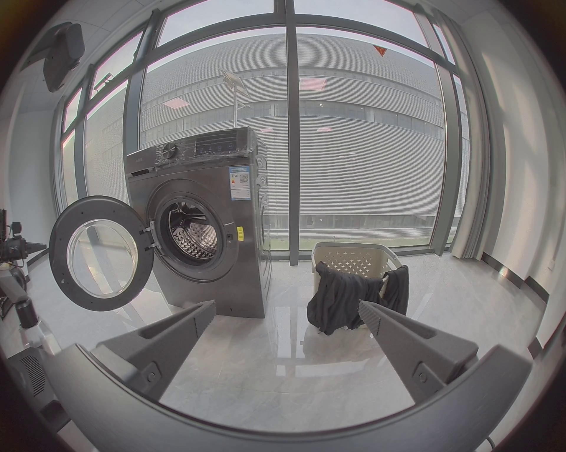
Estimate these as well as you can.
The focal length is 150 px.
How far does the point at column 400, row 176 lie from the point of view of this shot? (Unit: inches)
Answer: 40.9
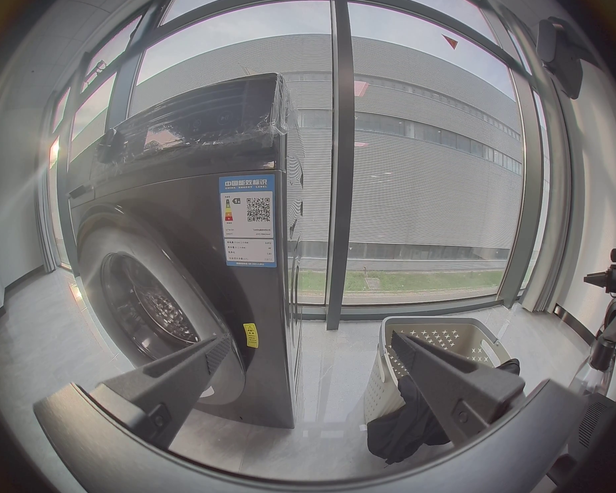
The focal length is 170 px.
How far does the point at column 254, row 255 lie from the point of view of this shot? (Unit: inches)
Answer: 8.0
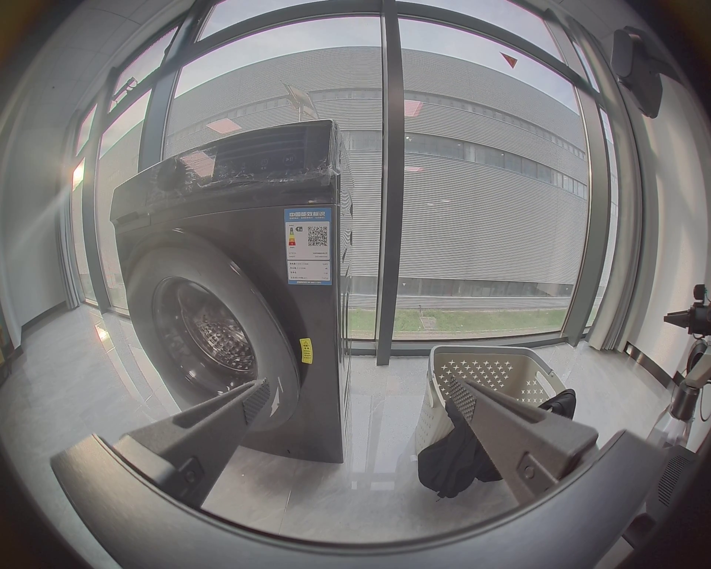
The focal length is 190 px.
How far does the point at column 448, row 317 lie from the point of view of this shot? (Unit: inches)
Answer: 39.6
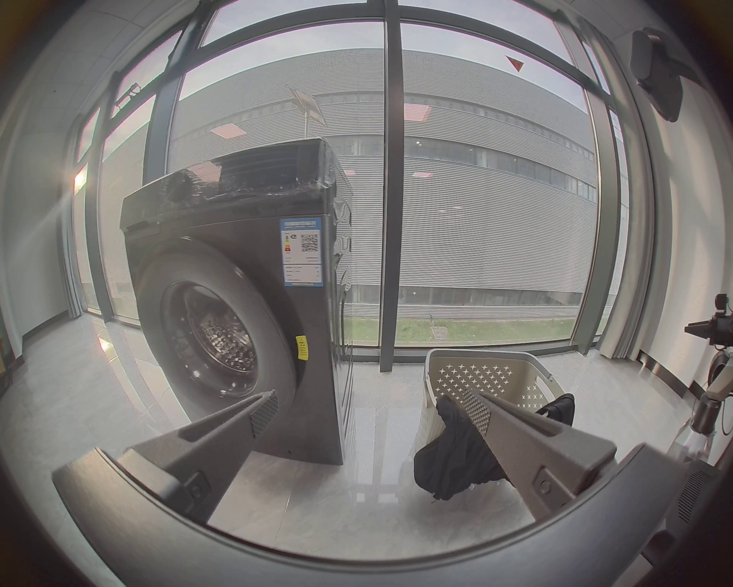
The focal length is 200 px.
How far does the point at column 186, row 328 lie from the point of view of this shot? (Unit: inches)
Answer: 16.8
